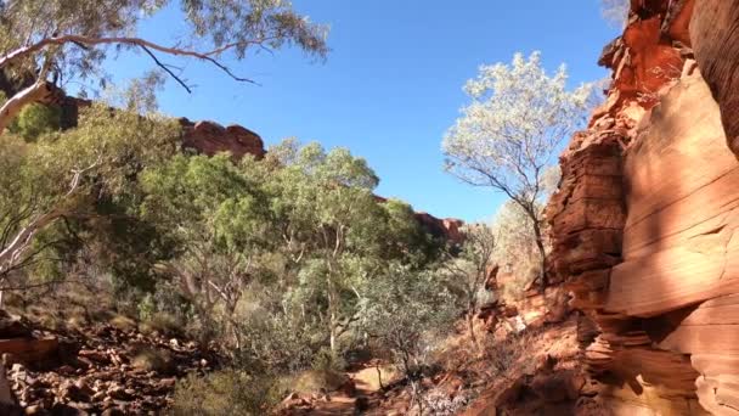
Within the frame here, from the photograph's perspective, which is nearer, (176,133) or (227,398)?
(227,398)

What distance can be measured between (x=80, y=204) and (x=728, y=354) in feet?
43.7

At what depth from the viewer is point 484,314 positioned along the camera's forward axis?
1648 centimetres

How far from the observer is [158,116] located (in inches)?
548

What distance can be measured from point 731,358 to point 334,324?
16519 millimetres

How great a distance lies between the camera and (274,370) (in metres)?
15.2

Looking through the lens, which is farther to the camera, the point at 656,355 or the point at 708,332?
the point at 656,355

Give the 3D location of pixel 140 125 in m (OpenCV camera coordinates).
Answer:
(-6.00, -2.15, 13.25)

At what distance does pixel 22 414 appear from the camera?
7438mm

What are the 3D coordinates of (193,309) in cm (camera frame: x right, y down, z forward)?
(-747, 432, 2152)

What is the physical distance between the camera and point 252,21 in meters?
9.94

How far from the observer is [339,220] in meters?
19.8

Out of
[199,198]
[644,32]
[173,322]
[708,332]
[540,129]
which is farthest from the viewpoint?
[173,322]

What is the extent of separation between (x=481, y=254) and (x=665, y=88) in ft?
50.3

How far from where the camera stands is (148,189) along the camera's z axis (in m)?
15.8

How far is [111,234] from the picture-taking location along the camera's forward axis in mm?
14719

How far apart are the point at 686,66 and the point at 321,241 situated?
18.9 metres

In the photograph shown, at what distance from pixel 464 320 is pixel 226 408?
410 inches

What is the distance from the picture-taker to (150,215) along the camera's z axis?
15.3 metres

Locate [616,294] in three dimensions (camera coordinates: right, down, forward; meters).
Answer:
(1.98, 0.70, 4.05)

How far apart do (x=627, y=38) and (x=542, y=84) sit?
8282mm

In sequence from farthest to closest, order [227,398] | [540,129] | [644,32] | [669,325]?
[540,129] > [227,398] > [644,32] > [669,325]

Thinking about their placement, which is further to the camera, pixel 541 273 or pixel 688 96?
pixel 541 273
